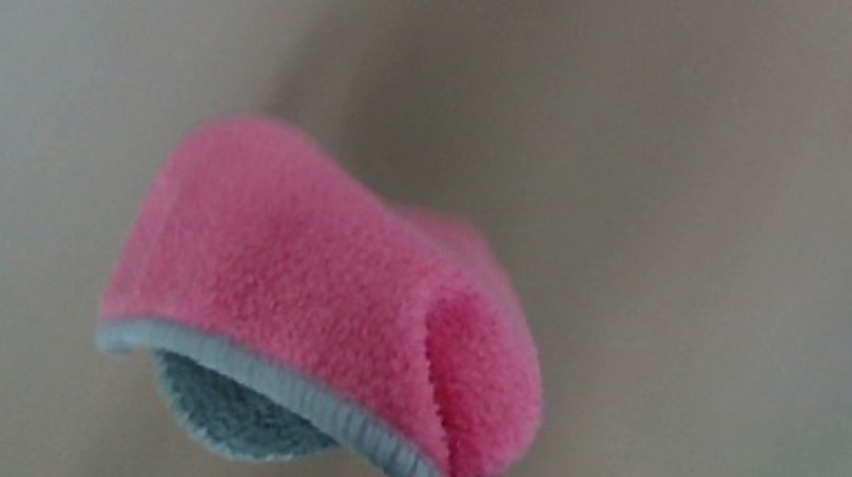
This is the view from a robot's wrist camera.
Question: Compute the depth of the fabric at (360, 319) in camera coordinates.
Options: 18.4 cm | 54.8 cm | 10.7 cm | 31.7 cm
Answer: 18.4 cm

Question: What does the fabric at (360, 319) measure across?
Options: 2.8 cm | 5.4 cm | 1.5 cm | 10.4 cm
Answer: 10.4 cm

